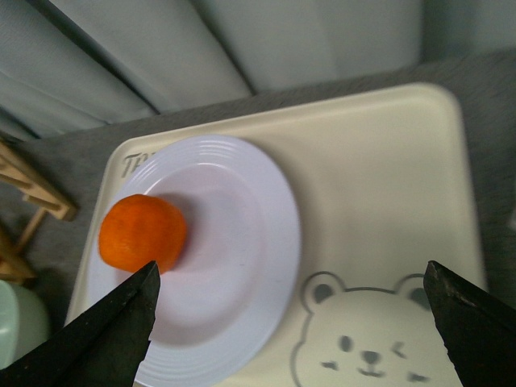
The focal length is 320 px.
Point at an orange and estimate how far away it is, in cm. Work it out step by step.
Position in the image: (142, 229)
Edges: (101, 224), (183, 244)
Span in pixels = √((183 − 101)² + (244 − 224)²) = 84 px
Physical span ≈ 7.2 cm
Depth = focal length × physical span / span in pixels = 320 × 7.2 / 84 = 27.4 cm
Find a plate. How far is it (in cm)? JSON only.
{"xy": [224, 297], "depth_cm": 28.0}
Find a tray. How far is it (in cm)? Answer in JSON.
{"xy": [373, 163], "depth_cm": 26.7}
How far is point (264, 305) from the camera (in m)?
0.26
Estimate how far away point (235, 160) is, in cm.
31.3
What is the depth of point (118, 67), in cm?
34.8
